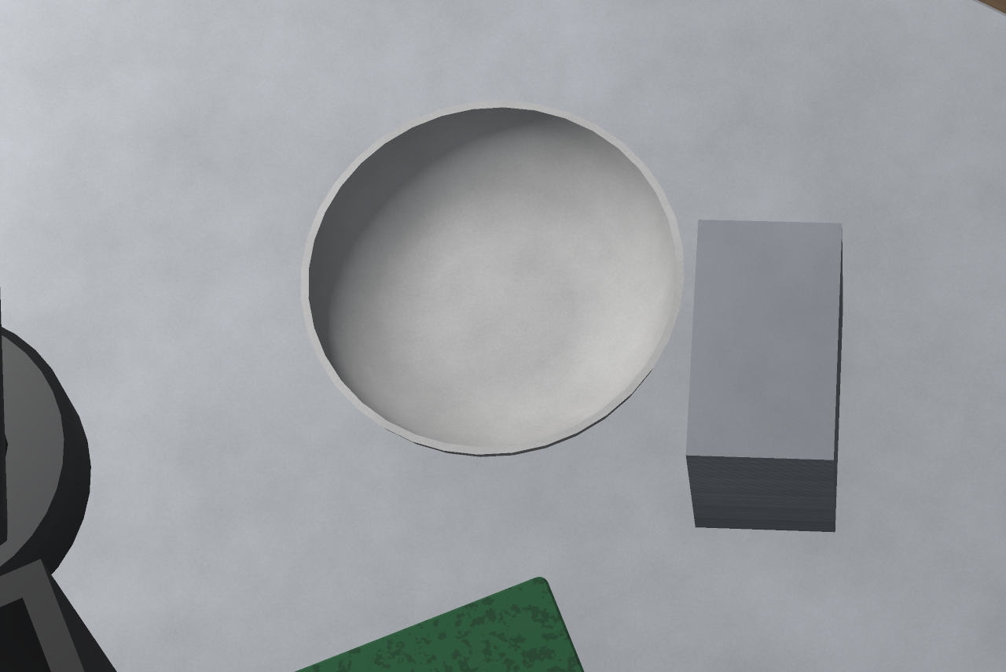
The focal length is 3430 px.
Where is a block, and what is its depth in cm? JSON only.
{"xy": [765, 375], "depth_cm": 124.2}
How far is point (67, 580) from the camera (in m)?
1.321
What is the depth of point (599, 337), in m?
1.333
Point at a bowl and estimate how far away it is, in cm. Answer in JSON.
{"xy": [492, 278], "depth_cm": 134.8}
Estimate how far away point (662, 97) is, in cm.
137.6
